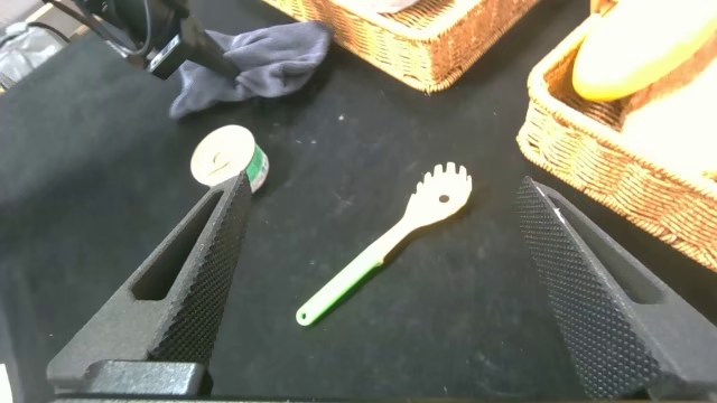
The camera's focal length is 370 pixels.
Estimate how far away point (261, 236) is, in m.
0.33
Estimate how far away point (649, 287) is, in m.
0.08
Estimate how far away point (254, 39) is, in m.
0.41
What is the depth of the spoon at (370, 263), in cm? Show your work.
Physical size ≈ 17.5 cm
Endpoints: (311, 323), (465, 169)
Size in pixels = √((465 − 311)² + (323 − 169)²) = 218 px
Depth = focal length × physical size ÷ size in pixels = 370 × 17.5 ÷ 218 = 29.7 cm
